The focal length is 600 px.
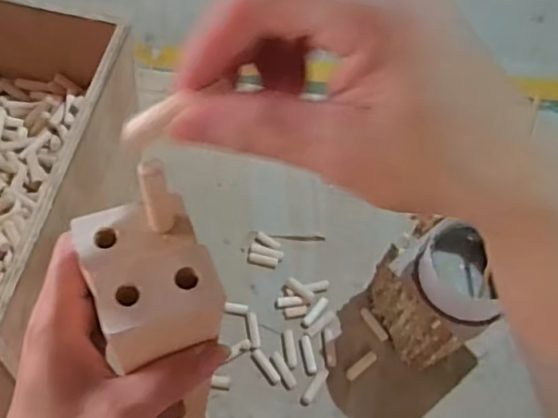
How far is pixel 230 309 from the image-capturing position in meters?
0.658

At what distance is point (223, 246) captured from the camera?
2.286 feet

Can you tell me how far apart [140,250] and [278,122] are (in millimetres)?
96

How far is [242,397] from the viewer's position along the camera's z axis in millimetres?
611

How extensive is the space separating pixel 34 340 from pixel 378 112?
0.597 ft

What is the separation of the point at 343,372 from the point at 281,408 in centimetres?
7.9

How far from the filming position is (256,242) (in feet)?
2.316

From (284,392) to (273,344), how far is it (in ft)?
0.171

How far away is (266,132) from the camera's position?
0.585 feet

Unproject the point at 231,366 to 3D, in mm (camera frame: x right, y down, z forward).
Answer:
(-50, 165, 621)

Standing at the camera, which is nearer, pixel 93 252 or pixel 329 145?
pixel 329 145

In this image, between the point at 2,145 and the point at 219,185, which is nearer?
the point at 2,145

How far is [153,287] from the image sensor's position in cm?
23.0

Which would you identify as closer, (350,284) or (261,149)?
(261,149)

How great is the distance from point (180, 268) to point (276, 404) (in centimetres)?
41.5

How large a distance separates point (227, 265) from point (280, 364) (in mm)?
127

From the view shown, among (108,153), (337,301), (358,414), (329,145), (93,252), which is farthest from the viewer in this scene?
(337,301)

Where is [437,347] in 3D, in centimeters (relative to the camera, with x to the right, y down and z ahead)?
(15.3, 13.5, 59.0)

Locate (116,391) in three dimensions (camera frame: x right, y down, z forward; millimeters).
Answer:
(-71, 79, 254)

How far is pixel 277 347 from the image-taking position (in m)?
0.643

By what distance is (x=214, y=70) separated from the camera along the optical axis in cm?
18.1

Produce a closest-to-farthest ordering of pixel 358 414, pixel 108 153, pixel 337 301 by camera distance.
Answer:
1. pixel 108 153
2. pixel 358 414
3. pixel 337 301

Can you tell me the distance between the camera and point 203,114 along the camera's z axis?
183 millimetres
